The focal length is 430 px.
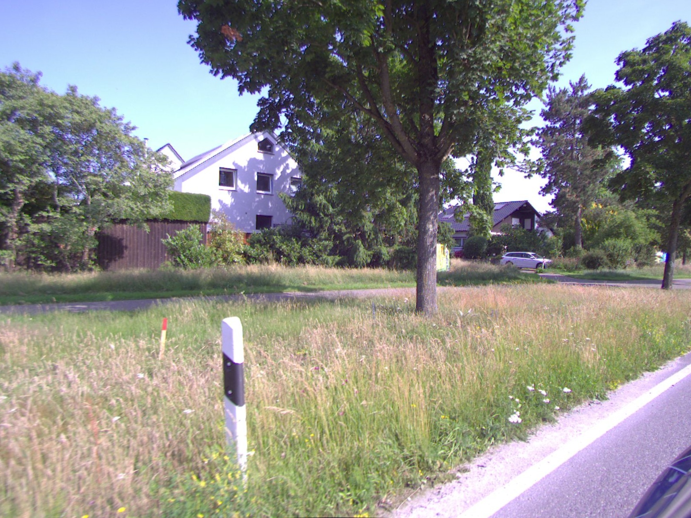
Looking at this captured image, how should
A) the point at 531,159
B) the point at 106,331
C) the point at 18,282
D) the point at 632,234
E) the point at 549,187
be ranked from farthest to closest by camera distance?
the point at 549,187, the point at 632,234, the point at 18,282, the point at 531,159, the point at 106,331

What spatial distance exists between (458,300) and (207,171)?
821 inches

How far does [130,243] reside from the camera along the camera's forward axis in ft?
65.6

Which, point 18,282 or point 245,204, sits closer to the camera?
point 18,282

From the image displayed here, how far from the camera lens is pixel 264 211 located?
93.9 feet

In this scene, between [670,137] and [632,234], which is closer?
[670,137]

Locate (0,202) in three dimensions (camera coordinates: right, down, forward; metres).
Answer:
(-13.83, -2.18, 16.88)

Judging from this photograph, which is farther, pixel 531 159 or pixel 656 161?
pixel 656 161

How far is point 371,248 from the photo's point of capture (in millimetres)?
22458

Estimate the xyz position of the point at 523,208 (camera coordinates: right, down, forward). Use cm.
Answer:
(2359, -640, 5726)

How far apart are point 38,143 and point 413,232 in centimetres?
1710

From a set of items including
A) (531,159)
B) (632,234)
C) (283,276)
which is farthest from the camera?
(632,234)

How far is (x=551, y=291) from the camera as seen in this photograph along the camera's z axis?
35.6 ft

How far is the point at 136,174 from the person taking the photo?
15070 mm

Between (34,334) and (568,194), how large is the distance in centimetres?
3813

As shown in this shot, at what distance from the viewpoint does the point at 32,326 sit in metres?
5.97

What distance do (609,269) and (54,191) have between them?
1165 inches

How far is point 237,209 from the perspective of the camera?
27443 millimetres

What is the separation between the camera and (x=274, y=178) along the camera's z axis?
29079 millimetres

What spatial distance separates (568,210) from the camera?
3924 centimetres

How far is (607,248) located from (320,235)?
68.9ft

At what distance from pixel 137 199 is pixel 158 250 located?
149 inches

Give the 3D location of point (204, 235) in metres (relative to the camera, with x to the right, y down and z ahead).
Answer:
(-7.35, -1.19, 22.22)
